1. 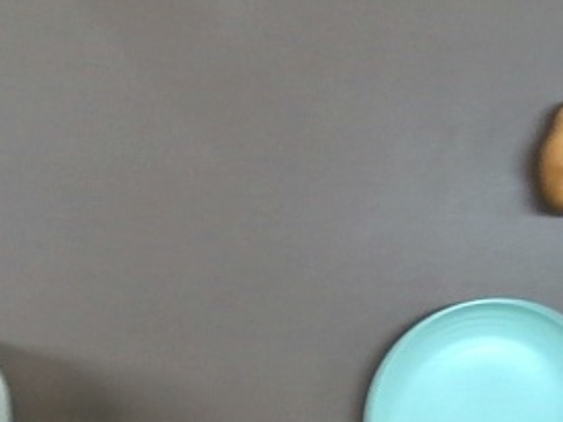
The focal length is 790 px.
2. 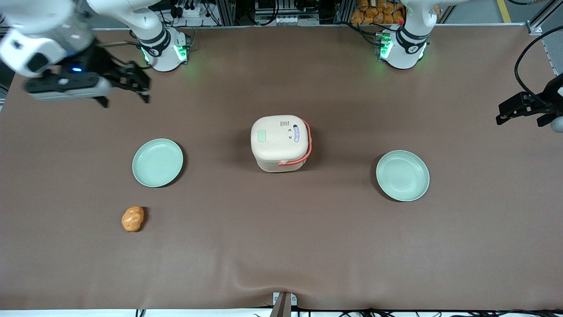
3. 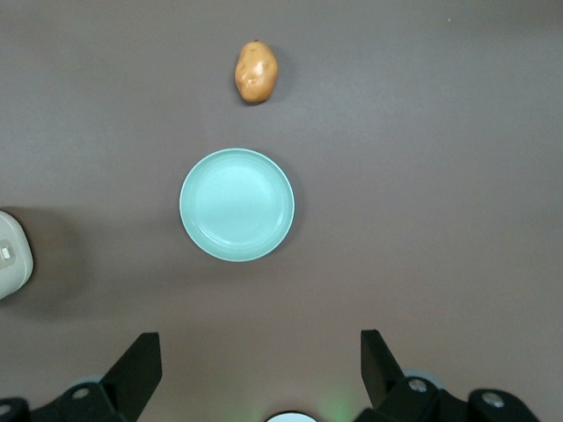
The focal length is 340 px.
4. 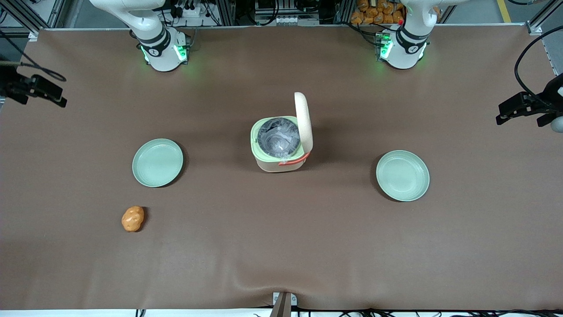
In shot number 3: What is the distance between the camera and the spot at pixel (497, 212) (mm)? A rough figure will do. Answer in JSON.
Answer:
{"estimate_mm": 623}
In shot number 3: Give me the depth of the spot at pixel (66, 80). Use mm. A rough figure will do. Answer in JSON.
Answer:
{"estimate_mm": 567}
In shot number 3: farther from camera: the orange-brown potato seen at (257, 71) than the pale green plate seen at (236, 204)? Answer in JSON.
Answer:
{"estimate": false}
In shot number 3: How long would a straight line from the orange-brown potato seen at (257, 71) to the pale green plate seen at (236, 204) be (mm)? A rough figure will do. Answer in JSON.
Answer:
{"estimate_mm": 223}
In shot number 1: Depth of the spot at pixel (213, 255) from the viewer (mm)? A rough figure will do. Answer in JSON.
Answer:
{"estimate_mm": 640}
